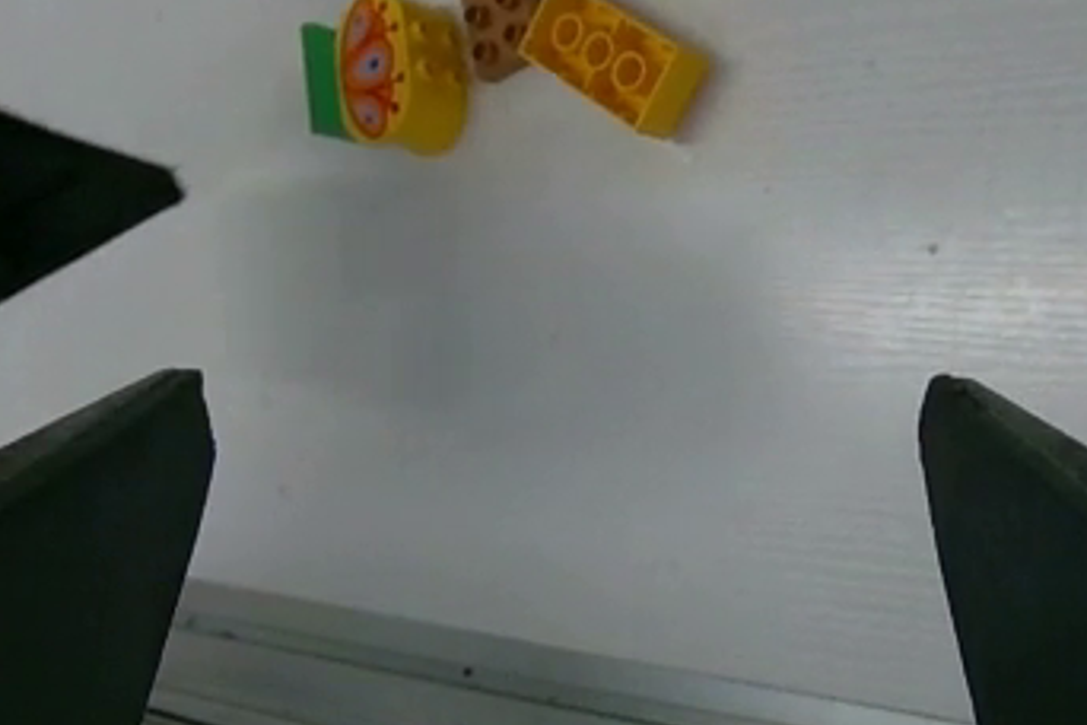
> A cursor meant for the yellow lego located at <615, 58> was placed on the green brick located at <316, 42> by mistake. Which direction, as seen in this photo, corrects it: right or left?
Right
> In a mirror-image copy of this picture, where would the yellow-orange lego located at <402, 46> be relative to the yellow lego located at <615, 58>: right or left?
Right
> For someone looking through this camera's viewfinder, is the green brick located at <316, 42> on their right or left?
Left
